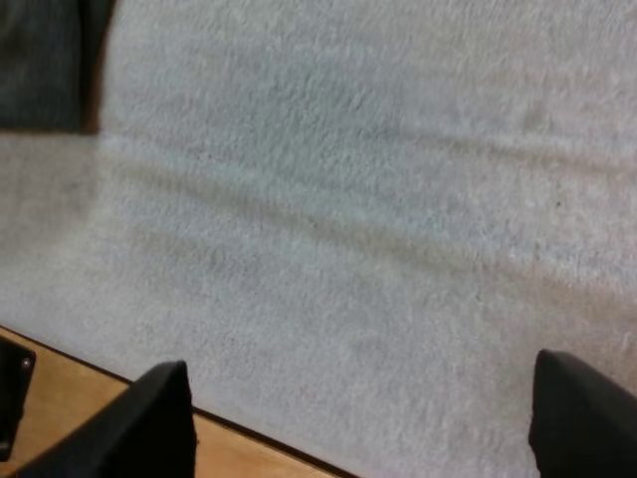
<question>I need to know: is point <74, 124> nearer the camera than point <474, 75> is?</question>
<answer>nope</answer>
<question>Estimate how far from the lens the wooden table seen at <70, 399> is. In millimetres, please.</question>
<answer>About 427mm from the camera.</answer>
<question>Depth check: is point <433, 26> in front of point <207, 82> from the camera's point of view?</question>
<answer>yep</answer>
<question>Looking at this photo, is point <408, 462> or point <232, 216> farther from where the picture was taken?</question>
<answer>Point <232, 216>, by depth.</answer>
